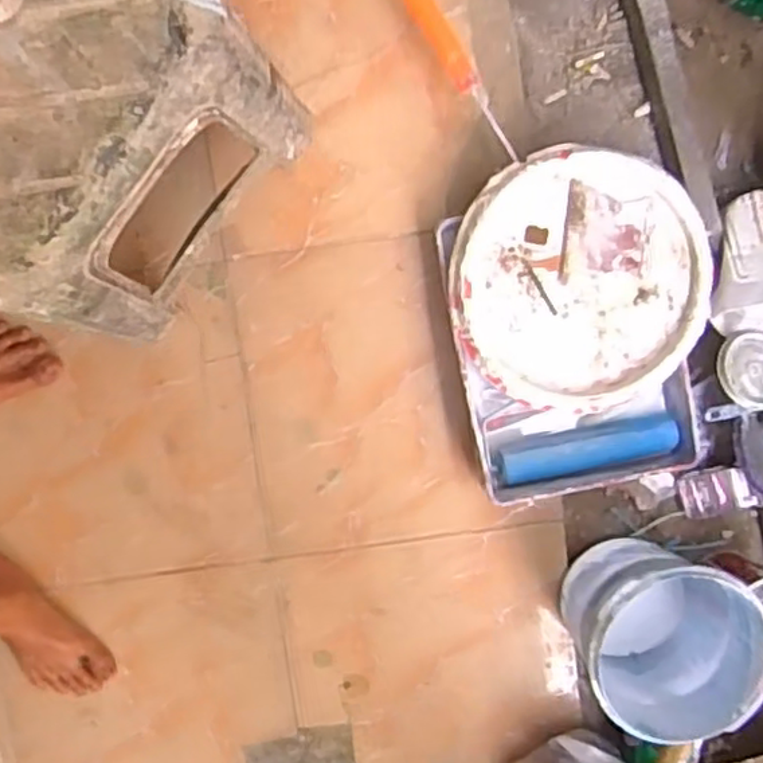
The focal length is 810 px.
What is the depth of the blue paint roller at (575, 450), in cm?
104.1
